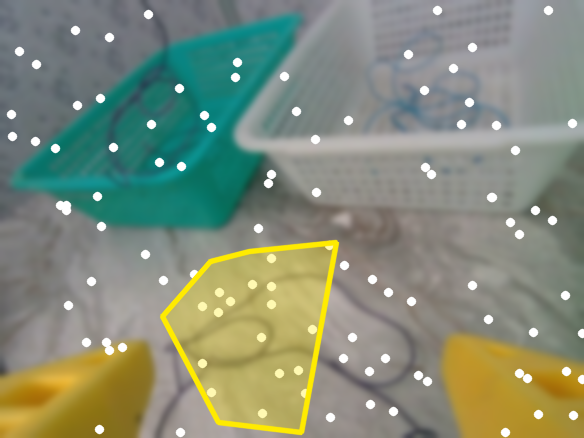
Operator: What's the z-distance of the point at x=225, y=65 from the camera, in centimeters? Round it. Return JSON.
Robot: {"value_cm": 57}
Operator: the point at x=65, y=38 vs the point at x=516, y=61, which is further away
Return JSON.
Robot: {"value": "point at x=65, y=38"}
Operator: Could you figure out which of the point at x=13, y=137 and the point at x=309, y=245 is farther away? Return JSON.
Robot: {"value": "point at x=13, y=137"}
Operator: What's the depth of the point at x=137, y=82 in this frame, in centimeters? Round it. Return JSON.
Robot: {"value_cm": 53}
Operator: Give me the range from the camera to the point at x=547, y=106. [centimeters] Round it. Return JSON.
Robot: {"value_cm": 30}
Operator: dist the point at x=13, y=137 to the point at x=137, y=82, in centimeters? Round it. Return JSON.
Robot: {"value_cm": 26}
